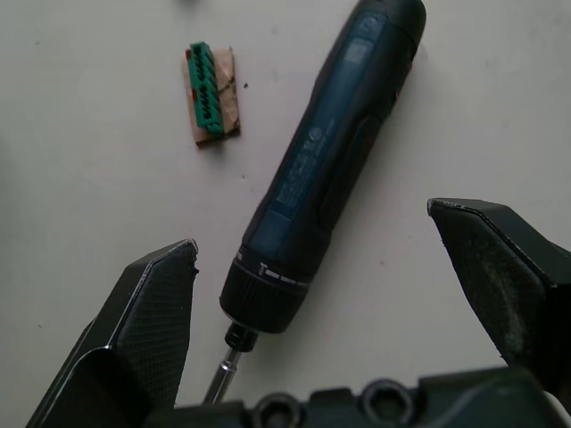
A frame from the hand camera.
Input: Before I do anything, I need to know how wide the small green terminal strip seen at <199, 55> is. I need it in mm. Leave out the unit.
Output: 13
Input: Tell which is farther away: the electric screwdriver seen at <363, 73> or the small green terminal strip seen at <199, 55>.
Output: small green terminal strip
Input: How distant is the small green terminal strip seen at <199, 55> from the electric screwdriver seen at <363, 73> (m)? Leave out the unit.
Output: 0.085
